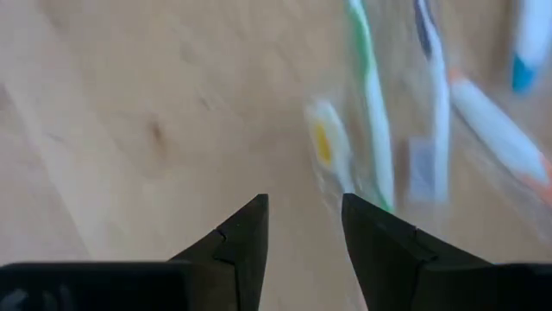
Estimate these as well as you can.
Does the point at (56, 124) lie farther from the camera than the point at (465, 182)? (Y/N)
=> Y
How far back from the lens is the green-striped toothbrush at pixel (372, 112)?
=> approximately 5.2 inches
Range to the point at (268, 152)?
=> approximately 5.7 inches
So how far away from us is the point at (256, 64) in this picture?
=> approximately 5.6 inches
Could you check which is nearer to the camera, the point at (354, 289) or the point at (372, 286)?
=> the point at (372, 286)
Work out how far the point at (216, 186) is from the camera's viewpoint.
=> approximately 5.9 inches
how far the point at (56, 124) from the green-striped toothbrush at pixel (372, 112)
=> approximately 6.9 inches
